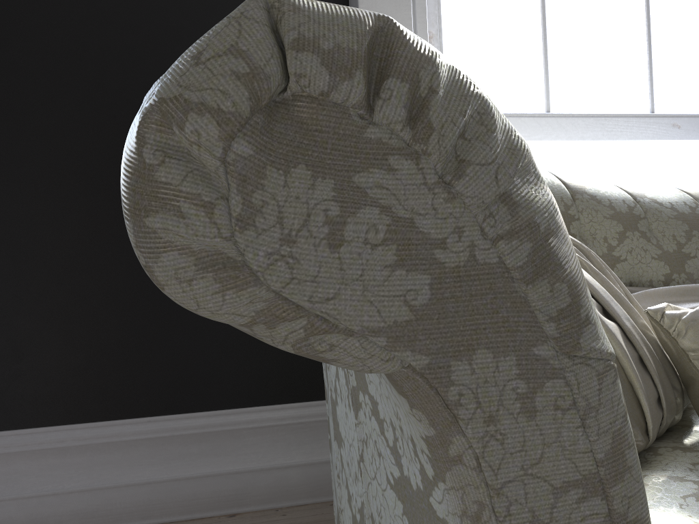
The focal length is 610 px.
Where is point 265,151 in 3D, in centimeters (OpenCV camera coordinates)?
(-5, -7, 35)

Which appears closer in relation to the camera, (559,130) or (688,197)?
(688,197)

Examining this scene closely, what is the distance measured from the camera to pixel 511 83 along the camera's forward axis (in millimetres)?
2151

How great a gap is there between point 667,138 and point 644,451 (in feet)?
5.47

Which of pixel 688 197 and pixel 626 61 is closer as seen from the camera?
pixel 688 197

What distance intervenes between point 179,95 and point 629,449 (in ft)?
1.18

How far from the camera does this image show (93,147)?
74.4 inches

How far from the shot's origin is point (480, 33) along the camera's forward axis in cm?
213

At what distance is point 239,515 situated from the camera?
192cm

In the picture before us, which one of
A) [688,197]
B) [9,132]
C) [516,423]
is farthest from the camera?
[9,132]

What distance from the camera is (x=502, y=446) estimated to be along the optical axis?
381 mm

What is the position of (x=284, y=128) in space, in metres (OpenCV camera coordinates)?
(-0.04, -0.09, 0.35)

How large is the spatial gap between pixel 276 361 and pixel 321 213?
170 centimetres

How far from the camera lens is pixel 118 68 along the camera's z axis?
6.25ft

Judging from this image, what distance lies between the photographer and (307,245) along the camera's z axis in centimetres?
36

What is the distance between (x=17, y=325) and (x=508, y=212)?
6.05ft

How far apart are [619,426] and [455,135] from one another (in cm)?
22

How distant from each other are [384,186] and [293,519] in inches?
67.5

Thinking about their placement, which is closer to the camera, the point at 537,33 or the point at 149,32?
the point at 149,32

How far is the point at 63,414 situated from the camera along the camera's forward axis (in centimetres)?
187

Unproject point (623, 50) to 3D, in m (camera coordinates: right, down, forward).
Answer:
(1.02, -0.83, 2.24)

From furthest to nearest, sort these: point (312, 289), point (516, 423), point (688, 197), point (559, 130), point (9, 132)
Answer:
1. point (559, 130)
2. point (9, 132)
3. point (688, 197)
4. point (516, 423)
5. point (312, 289)

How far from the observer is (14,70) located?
1844 millimetres
